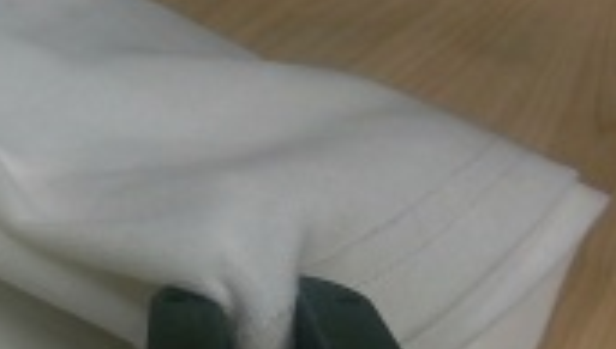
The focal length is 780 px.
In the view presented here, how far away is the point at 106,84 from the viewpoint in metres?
0.17

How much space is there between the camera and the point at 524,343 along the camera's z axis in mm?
183

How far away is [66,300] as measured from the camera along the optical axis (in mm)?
122

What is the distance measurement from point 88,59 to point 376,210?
0.08 m

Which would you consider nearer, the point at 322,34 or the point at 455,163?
the point at 455,163

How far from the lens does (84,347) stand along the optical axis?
0.433 feet

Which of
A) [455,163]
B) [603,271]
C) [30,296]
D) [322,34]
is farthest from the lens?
[322,34]

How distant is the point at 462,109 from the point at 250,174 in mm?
128

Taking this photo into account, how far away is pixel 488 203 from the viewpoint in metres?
0.17

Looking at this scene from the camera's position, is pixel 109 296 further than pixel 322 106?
No

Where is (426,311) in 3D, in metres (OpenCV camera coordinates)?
(0.021, 0.026, 0.149)

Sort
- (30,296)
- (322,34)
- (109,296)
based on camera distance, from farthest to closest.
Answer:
(322,34) > (30,296) > (109,296)

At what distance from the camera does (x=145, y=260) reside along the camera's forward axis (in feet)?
0.36

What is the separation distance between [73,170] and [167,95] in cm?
3.5

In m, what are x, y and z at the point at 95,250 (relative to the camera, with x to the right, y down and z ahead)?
(-0.032, 0.011, 0.115)

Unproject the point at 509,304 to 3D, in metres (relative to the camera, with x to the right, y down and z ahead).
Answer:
(0.041, 0.028, 0.170)

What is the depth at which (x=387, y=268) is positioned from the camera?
0.14 metres

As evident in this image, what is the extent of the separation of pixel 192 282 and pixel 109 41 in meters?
0.10

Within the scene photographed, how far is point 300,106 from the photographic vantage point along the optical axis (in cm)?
17.4

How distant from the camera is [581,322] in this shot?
7.65 inches

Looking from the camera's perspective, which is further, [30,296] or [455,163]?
[455,163]

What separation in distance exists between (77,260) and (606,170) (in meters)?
0.18

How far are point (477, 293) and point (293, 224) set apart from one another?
0.05 meters
